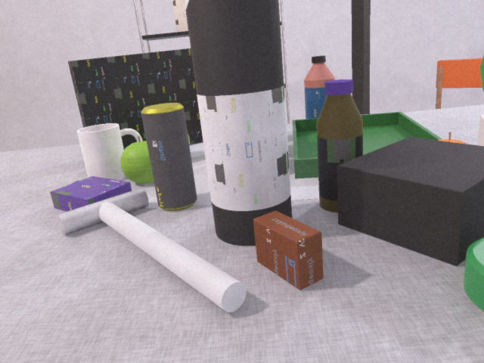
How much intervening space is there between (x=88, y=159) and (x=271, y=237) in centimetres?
42.3

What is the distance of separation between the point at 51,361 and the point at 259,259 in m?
0.186

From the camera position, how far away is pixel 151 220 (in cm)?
49.7

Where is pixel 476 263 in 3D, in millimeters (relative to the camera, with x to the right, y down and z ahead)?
(168, 59, 284)

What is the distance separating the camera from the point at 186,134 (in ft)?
1.645

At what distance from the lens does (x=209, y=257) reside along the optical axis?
15.57 inches

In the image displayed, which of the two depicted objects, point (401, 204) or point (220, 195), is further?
point (220, 195)

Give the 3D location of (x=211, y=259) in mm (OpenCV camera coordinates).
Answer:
(-30, 77, 391)

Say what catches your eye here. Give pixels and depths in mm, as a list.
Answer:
- can (169, 156): 489 mm
- box (88, 192): 542 mm

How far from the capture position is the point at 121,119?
2.546 ft

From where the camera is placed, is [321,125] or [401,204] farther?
[321,125]

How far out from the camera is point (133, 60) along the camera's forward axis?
2.493 feet

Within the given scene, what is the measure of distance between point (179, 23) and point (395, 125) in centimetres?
126.1

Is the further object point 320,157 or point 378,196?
point 320,157

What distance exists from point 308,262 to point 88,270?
0.725 ft

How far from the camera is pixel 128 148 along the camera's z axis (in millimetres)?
614

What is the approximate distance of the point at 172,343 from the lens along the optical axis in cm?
28.5

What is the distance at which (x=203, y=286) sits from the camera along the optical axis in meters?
0.318
